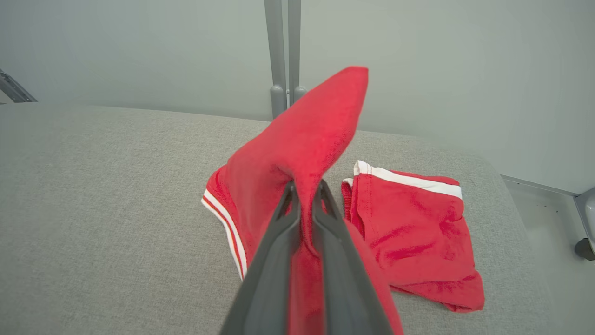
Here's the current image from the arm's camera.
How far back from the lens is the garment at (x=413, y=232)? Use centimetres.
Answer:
Its depth is about 26.7 centimetres.
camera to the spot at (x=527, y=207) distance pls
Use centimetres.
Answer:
About 68.0 centimetres from the camera.
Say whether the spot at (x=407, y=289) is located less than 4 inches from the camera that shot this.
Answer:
No
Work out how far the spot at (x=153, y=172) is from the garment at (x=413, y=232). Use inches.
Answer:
approx 14.2 inches
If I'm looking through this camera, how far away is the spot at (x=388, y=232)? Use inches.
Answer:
The spot at (x=388, y=232) sits about 9.8 inches away.
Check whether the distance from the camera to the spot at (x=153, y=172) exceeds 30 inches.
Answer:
No
